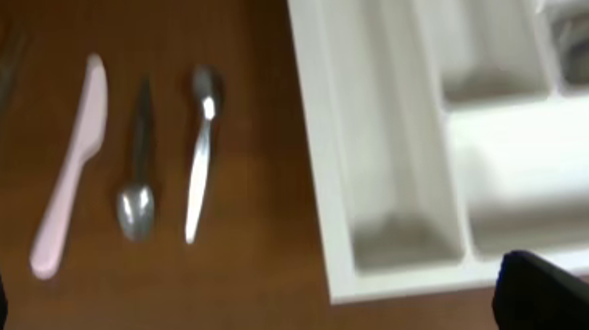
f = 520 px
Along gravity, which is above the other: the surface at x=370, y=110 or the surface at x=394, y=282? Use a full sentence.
Of the surface at x=370, y=110 and the surface at x=394, y=282, the surface at x=394, y=282 is higher.
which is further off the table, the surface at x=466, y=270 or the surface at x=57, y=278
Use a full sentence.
The one that's higher is the surface at x=466, y=270.
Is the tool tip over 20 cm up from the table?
yes
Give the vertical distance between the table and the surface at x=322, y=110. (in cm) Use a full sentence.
The surface at x=322, y=110 is 4.8 cm above the table.
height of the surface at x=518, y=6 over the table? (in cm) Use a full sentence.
Relative to the table, the height of the surface at x=518, y=6 is 3.9 cm.
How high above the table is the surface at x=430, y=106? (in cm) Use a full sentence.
Relative to the table, the height of the surface at x=430, y=106 is 4.2 cm.
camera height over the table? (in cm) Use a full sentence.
The lens's height over the table is 40.8 cm.
